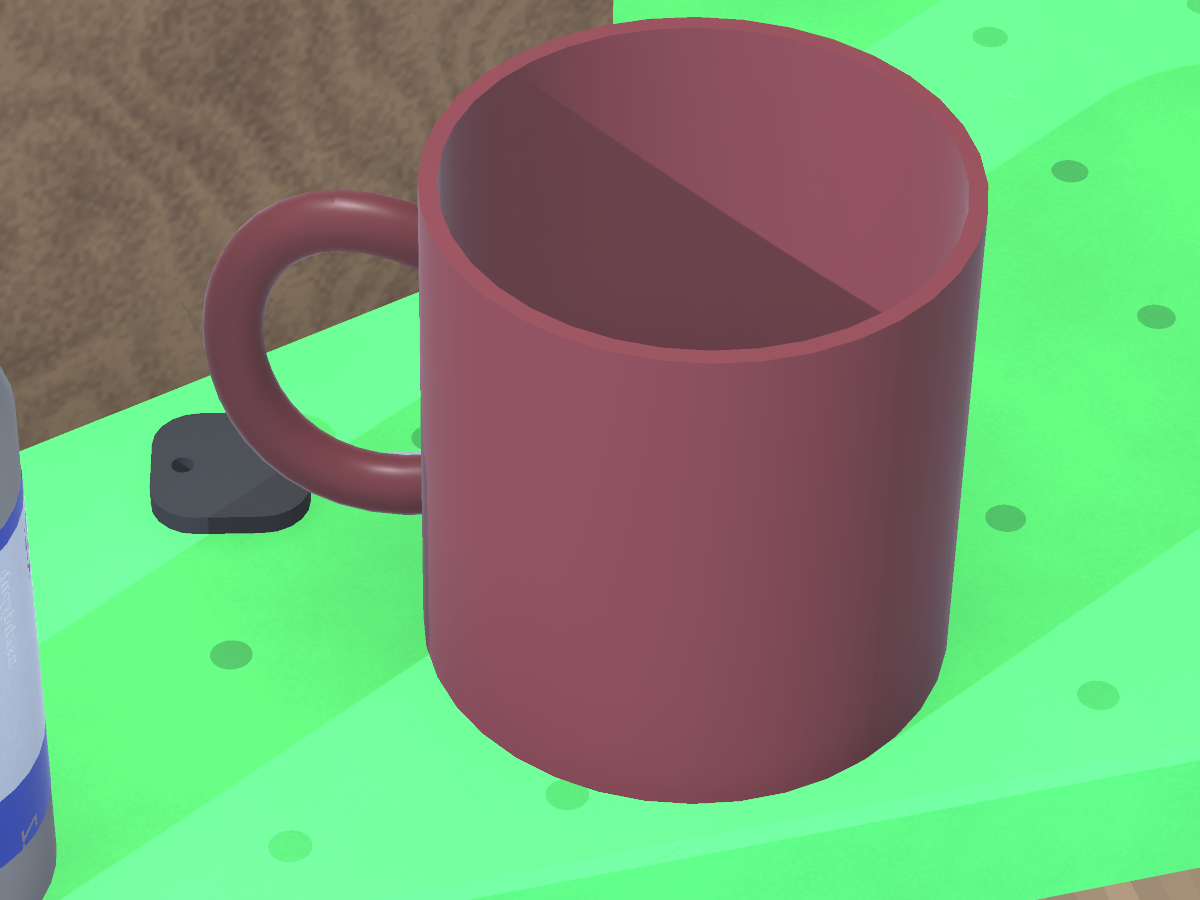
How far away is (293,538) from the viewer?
2.410 feet

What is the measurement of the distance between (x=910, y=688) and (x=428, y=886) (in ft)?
0.282

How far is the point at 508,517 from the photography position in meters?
0.663

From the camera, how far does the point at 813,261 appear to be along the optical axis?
71.7 cm

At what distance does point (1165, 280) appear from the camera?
2.600 feet

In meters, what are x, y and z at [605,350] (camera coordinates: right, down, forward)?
(0.001, -0.015, 0.630)

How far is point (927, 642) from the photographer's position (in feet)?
2.284

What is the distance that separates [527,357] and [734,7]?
0.763 feet

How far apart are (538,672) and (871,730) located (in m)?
0.056

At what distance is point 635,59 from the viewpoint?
69.5cm

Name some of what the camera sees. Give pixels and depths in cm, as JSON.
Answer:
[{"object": "mug", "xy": [653, 483], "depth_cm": 64.4}]

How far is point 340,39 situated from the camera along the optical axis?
739 millimetres

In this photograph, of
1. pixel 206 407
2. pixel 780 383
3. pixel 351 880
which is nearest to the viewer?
pixel 780 383

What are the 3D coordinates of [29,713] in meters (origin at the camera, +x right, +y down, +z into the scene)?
(-0.086, 0.040, 0.646)

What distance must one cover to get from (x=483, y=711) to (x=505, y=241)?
3.02 inches

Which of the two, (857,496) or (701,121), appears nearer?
(857,496)

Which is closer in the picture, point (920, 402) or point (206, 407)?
point (920, 402)

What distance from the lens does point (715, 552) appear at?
653mm
